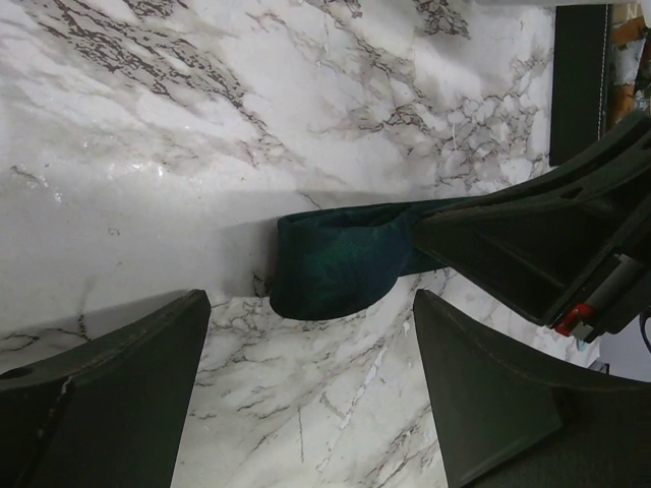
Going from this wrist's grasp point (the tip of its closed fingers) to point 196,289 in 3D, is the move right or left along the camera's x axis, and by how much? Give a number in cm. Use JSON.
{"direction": "left", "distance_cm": 4.4}

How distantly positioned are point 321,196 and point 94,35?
4.27 inches

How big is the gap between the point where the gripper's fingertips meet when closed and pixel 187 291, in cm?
4.6

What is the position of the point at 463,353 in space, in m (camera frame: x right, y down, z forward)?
(0.033, 0.026, 0.099)

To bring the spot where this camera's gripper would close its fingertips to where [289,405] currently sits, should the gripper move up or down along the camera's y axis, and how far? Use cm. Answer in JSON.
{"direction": "down", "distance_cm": 5.6}

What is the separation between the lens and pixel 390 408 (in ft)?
0.83

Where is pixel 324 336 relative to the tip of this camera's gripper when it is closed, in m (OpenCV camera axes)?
(0.005, 0.026, 0.055)

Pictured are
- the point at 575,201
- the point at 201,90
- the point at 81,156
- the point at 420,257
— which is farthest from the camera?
the point at 420,257

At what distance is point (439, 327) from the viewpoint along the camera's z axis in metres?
0.12

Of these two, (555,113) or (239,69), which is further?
(555,113)

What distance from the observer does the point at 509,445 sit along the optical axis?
0.245 ft

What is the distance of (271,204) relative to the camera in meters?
0.17

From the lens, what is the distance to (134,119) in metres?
0.13

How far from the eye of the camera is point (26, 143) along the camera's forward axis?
0.11 metres

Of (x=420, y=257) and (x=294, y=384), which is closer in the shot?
(x=294, y=384)

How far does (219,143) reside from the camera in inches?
6.04

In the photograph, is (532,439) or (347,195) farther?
(347,195)

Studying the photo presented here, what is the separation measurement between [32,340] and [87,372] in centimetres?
5.7

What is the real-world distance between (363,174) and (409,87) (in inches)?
2.67

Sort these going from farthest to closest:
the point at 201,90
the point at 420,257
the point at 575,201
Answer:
the point at 420,257, the point at 575,201, the point at 201,90

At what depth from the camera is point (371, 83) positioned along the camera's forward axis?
8.41 inches

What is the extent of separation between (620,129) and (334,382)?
0.19 metres

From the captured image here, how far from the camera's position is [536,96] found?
0.39 metres

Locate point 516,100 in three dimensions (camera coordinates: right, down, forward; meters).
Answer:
(0.168, -0.133, 0.354)

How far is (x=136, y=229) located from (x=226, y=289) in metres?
0.04

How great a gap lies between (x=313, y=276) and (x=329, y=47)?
0.11 m

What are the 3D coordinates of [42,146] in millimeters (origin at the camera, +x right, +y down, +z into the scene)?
(-83, -29, 114)
